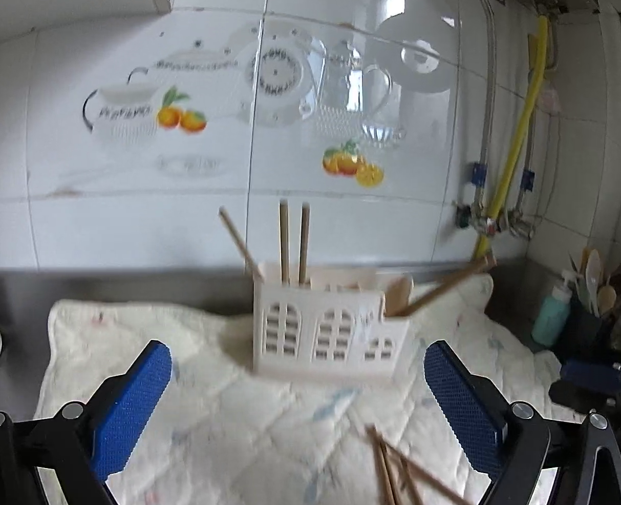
Measured from the camera, the quilt at (243, 476) is 9.6in away.
From the lens, the tiled wall at (243, 153) is about 15.4in away.
Straight-line distance, the tiled wall at (243, 153) to the wooden spoon at (400, 294): 10.8in.
The depth at the wooden spoon at (400, 294) is 15.8in.
Measured from the camera, the holder at (328, 330) is 14.1in away.
distance from the quilt at (243, 476) to the holder at (328, 330) is roughly 7.5in
The Euclidean distance from the point at (373, 167) to the point at (89, 382) measures 19.7in.
The point at (532, 284) lies at a distance from the point at (357, 99) of about 23.0in.
